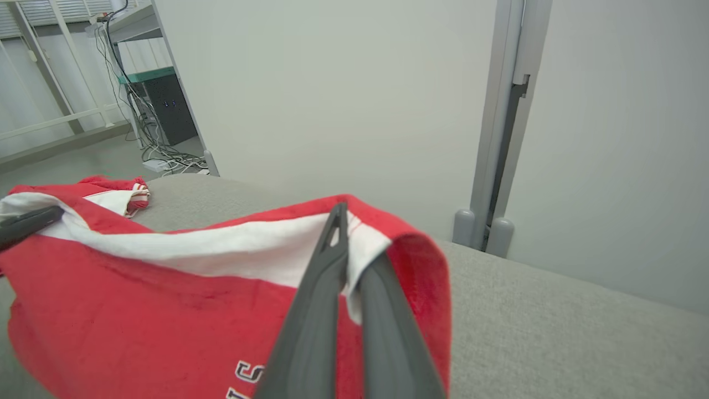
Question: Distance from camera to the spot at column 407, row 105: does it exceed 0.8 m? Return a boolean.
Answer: False

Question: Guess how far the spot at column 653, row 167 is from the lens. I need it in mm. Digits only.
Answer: 352

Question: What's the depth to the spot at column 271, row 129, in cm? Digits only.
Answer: 77.2

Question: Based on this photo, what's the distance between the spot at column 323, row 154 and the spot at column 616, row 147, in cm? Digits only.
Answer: 56.1

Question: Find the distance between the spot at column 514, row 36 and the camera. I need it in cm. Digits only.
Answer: 38.1

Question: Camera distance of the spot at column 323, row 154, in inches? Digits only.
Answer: 27.6

